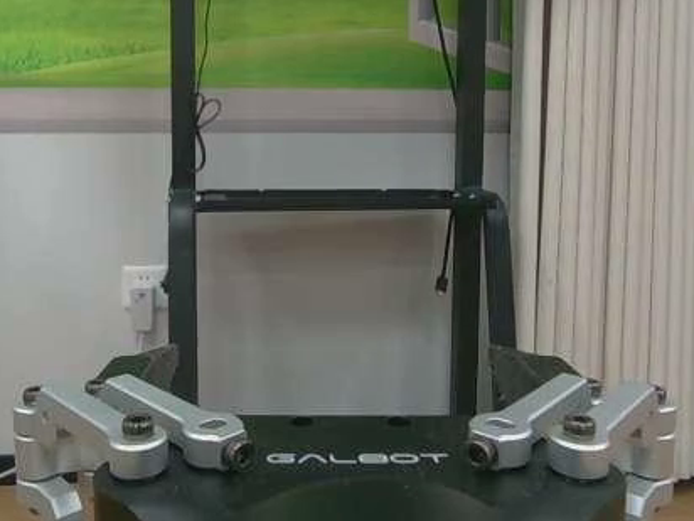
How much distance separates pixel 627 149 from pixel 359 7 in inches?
22.46

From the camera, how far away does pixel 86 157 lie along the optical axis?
1.220 metres

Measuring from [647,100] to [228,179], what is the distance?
800 mm

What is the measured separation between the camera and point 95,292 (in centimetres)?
126.7

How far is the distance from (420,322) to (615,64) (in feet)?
2.029

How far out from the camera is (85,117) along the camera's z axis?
1206 millimetres

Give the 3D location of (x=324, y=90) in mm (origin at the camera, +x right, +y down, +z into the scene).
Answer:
(-45, -334, 1273)

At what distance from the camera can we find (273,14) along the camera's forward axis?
1232 millimetres

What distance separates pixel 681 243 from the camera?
128.4 cm

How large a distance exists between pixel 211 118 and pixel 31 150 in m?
0.348

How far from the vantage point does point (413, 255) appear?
1355 mm

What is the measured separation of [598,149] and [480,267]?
30.6 cm

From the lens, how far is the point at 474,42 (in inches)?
46.64

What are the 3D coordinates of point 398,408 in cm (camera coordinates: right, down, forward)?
(10.4, 30.5, 140.1)

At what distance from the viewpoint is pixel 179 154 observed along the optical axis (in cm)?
111.4

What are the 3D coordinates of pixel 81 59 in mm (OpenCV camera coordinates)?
(-501, -378, 1187)

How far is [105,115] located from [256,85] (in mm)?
296

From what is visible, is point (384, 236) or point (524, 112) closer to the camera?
point (524, 112)

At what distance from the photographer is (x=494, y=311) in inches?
44.10

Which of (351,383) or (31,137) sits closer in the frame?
(31,137)
